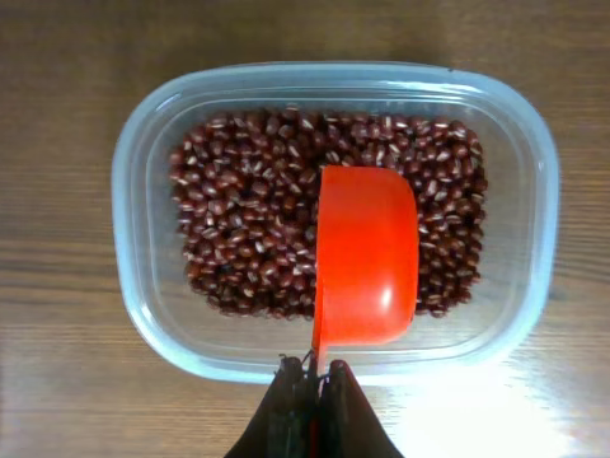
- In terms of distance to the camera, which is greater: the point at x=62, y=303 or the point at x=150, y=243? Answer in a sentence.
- The farther one is the point at x=62, y=303.
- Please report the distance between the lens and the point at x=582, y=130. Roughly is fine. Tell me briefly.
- Looks like 8 inches.
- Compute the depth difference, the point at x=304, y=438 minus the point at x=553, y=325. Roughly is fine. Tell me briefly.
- About -7 inches.
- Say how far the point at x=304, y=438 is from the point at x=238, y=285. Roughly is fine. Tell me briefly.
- roughly 5 inches
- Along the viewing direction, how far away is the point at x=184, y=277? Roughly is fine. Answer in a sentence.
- That's 7 inches.
